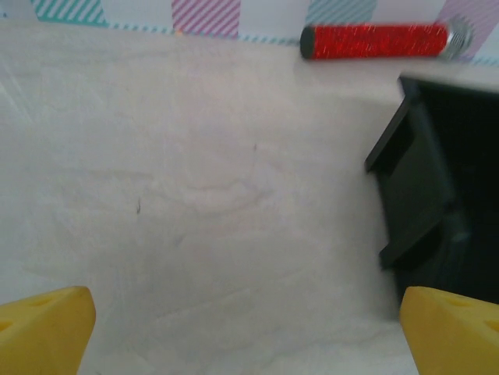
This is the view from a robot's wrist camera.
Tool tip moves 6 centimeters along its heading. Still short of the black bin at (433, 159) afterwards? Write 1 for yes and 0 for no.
1
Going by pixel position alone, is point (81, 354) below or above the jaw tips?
below
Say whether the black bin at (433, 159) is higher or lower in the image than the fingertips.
higher
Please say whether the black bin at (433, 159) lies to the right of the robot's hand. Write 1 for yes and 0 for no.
1
